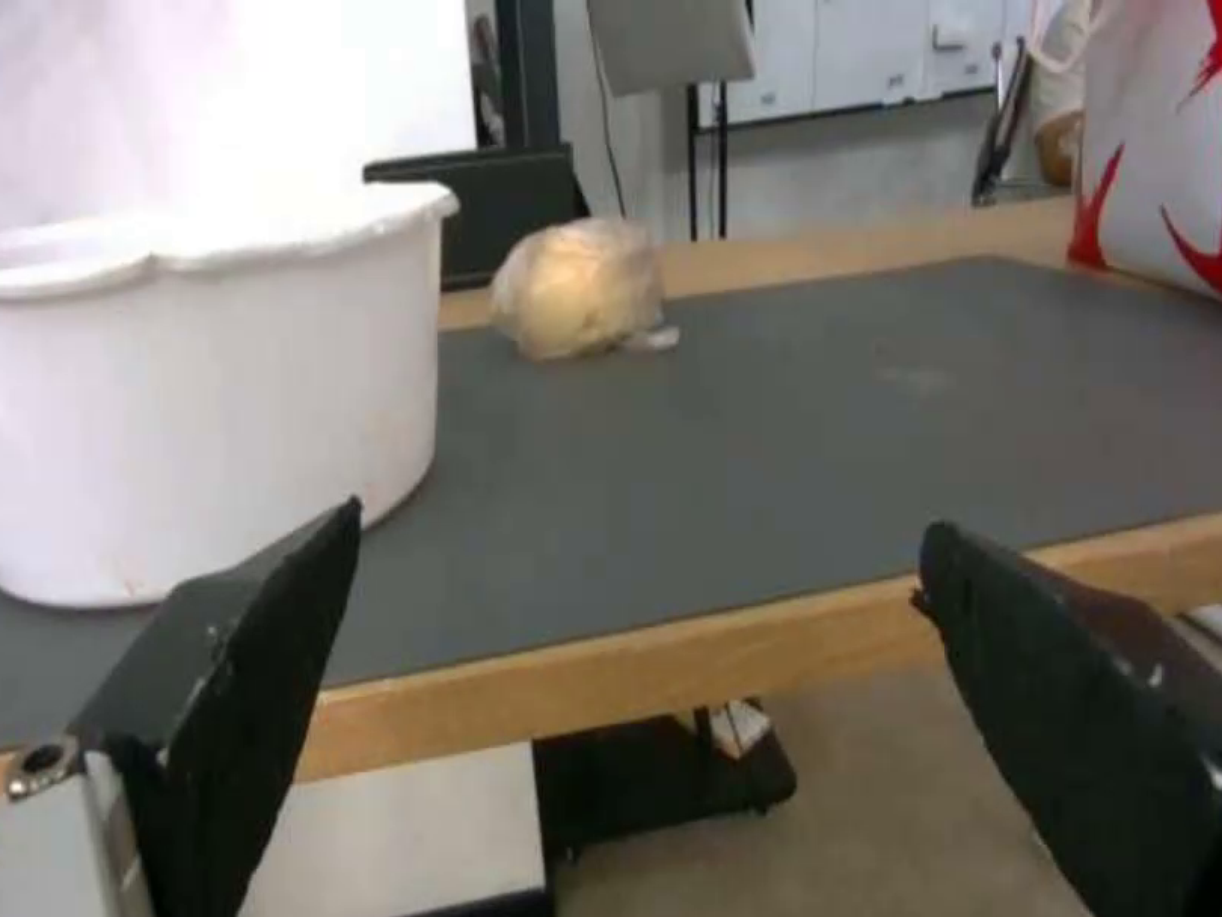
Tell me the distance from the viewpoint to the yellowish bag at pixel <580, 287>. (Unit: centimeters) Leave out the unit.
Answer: 46.7
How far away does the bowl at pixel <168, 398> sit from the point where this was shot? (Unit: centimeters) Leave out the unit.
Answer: 24.3
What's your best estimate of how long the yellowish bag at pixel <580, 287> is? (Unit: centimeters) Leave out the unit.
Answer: 11.8
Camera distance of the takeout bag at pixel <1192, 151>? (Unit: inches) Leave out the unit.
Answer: 17.1
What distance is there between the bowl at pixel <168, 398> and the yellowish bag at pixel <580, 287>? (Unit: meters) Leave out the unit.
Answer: 0.276
